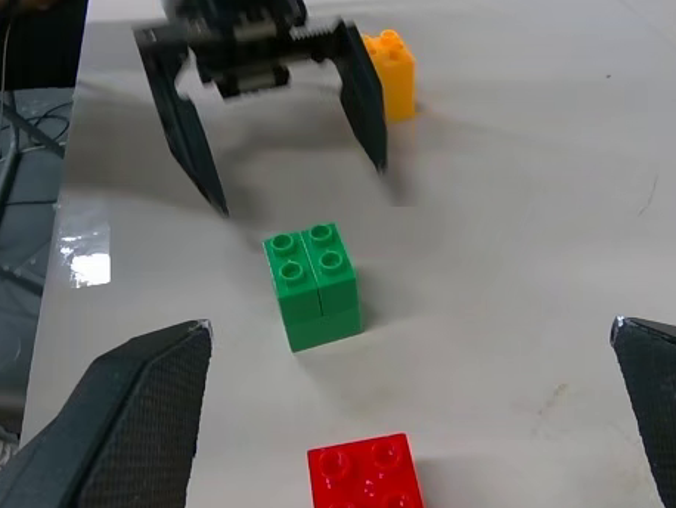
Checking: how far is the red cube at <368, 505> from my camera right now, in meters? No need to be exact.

The red cube at <368, 505> sits about 0.16 meters away.

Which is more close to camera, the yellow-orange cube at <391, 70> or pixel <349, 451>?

Pixel <349, 451>, by the look of it.

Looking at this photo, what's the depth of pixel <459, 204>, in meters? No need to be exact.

About 0.29 meters from the camera.

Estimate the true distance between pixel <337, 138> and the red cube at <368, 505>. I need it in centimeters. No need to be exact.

Just about 22 centimeters.

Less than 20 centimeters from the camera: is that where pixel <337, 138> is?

No.

